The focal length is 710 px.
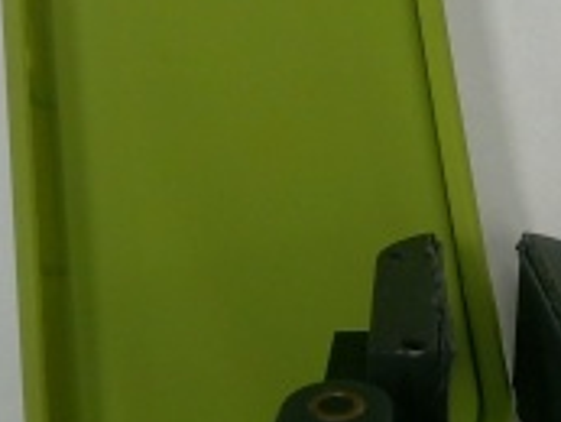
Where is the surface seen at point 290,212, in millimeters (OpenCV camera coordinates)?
(2, 0, 128)

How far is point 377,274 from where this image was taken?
0.087m

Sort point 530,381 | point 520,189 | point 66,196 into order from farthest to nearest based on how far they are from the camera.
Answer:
1. point 66,196
2. point 520,189
3. point 530,381

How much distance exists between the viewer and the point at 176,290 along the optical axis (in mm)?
131

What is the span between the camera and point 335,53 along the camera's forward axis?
13.0cm

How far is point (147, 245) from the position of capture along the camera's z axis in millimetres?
134

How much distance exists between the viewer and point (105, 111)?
0.141m

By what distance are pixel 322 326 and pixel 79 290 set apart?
52mm

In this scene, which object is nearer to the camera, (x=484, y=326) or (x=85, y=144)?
(x=484, y=326)

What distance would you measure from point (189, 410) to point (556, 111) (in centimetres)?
8.0

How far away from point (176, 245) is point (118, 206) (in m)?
0.014

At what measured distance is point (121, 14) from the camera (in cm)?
14.3

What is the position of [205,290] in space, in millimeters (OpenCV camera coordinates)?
(-13, 14, 130)

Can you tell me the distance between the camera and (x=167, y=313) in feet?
0.429

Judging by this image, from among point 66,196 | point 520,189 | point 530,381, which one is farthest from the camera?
point 66,196

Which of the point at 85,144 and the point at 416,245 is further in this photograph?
the point at 85,144

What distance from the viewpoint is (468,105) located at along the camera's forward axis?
122mm

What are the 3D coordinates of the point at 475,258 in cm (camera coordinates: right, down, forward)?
(2.9, 0.7, 10.1)

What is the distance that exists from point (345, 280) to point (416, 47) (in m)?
0.045

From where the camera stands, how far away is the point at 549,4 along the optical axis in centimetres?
12.1

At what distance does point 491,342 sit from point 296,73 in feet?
0.209

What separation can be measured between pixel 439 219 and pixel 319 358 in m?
0.033
